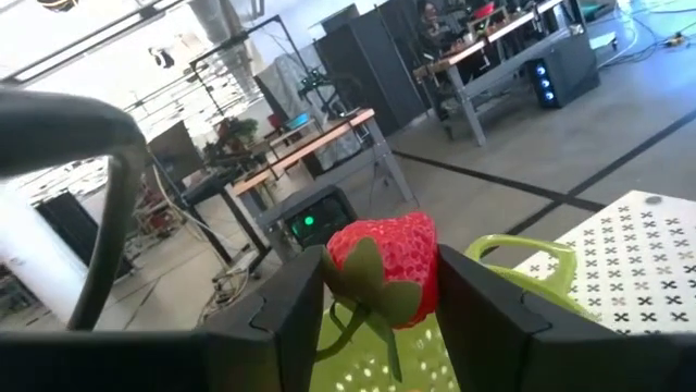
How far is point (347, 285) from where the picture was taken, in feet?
0.3ft
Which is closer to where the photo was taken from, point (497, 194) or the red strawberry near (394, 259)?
the red strawberry near (394, 259)
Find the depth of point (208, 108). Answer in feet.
13.1ft
